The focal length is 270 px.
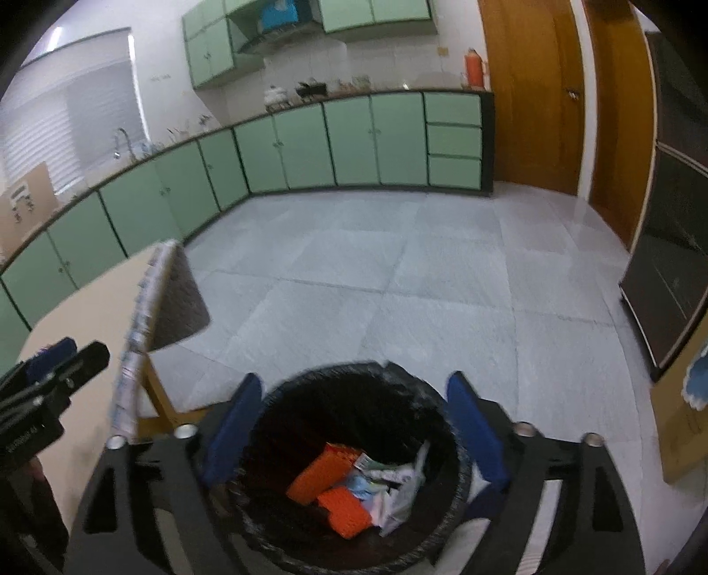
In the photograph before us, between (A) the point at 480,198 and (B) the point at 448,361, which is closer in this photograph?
(B) the point at 448,361

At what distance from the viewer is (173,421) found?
36.9 centimetres

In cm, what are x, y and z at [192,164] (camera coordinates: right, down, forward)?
(-127.7, -108.1, 166.6)

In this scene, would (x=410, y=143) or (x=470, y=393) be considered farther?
(x=410, y=143)

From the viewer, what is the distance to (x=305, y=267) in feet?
4.10

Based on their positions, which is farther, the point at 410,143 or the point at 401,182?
the point at 401,182

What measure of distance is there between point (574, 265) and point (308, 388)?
4.390ft

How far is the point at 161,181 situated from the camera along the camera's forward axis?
4.741 feet

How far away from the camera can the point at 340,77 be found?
72.27 inches

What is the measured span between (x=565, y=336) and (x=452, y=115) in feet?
4.91

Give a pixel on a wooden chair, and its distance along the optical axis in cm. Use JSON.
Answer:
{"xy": [177, 292], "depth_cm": 53.1}

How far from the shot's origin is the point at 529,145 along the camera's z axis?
66.86 inches

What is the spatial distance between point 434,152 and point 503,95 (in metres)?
0.97

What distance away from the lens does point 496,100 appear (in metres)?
1.56

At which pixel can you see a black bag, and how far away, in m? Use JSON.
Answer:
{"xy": [310, 389], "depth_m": 0.426}

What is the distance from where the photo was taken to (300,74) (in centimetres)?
188.8

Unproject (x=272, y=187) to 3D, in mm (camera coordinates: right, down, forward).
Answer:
(-748, -1042, 2254)

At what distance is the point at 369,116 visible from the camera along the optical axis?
1.58 metres

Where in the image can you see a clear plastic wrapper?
(398,491)

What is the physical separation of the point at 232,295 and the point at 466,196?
1644mm
